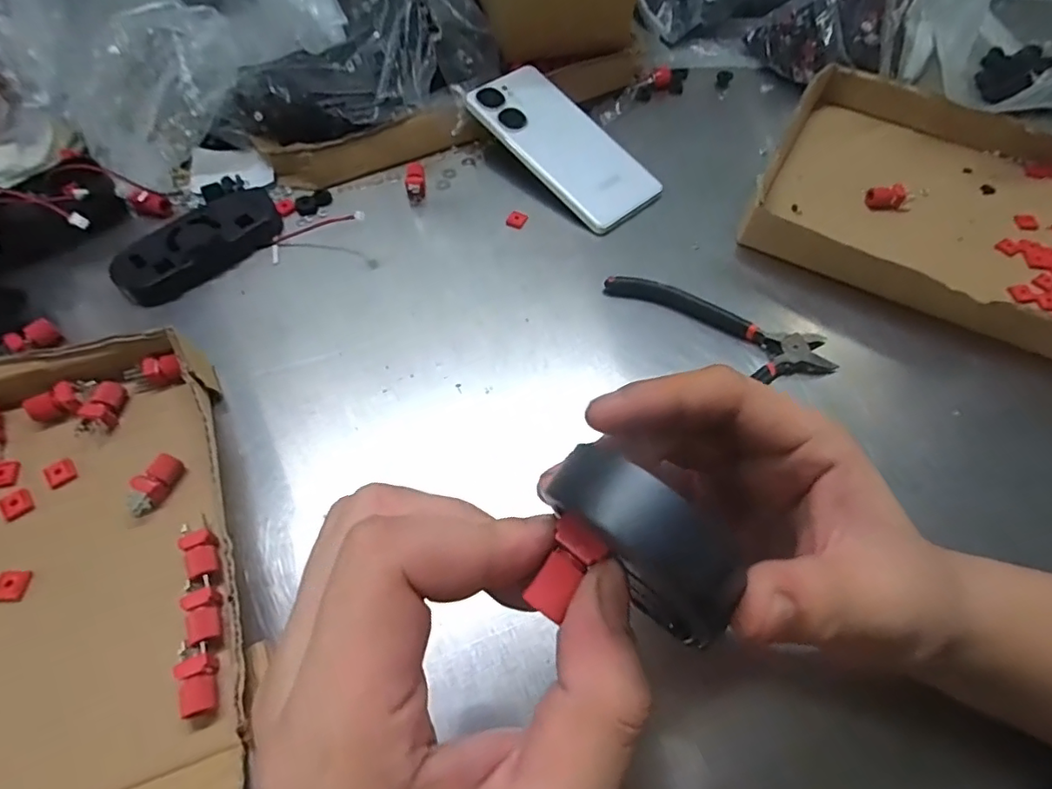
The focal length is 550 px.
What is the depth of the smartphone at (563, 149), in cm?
43.7
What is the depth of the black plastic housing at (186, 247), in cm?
38.5
